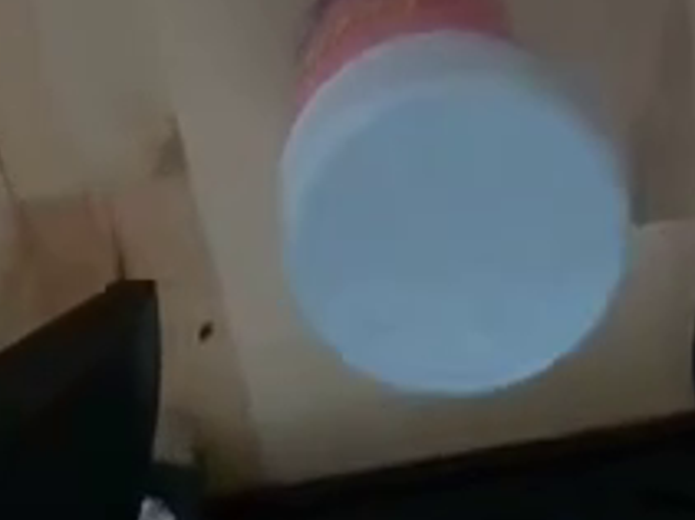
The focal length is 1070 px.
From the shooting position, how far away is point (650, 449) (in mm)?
217

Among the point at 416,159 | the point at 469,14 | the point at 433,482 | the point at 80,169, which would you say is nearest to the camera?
the point at 416,159

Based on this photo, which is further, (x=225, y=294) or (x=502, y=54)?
(x=225, y=294)

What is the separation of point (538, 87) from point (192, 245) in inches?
3.99

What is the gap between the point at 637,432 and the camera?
0.22 metres

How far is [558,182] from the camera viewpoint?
0.389 ft

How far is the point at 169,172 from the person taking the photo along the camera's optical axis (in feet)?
0.65

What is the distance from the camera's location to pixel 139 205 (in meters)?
0.20

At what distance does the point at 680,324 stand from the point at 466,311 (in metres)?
0.11

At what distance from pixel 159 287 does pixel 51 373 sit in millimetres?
126

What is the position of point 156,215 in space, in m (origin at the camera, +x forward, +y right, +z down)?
(0.201, -0.036, -0.009)

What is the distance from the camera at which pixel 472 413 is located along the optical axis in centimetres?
22.3

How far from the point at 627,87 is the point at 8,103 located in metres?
0.11

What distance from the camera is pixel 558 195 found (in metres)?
0.12

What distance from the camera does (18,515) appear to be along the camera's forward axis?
71 mm

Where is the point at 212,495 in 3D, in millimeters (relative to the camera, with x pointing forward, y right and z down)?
(227, -28, 48)

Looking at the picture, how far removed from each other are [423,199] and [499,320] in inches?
0.69

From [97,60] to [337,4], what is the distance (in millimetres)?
45

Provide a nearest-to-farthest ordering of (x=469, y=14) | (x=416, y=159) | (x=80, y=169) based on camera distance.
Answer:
(x=416, y=159), (x=469, y=14), (x=80, y=169)

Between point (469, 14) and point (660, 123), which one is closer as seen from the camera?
point (469, 14)

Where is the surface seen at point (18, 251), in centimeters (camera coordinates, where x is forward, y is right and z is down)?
(20.3, -6.2, -0.2)

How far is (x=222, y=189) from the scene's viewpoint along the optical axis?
7.85 inches

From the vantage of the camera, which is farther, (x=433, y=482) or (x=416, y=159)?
(x=433, y=482)
